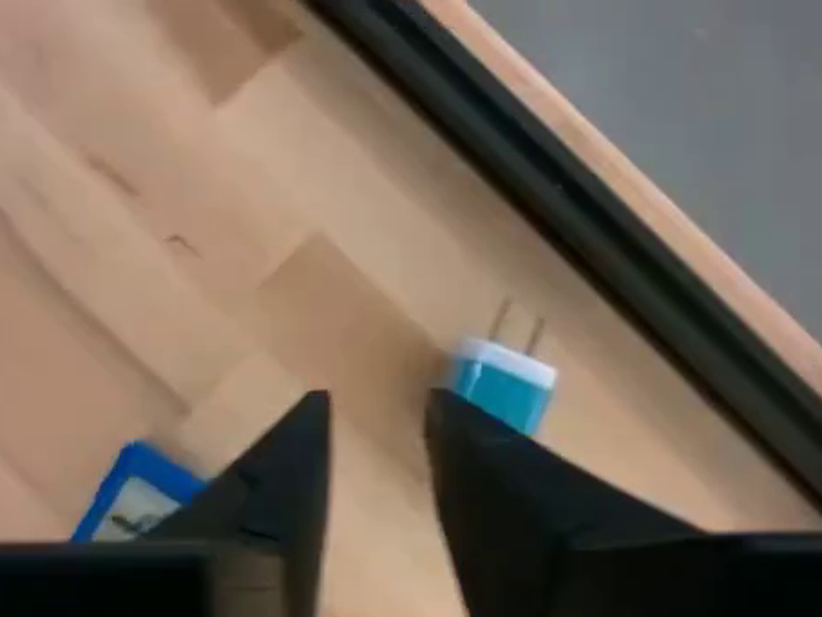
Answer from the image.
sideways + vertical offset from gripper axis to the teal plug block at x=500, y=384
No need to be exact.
Right: 39 millimetres / down: 24 millimetres.

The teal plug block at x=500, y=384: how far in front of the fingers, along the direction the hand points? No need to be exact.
62 millimetres.

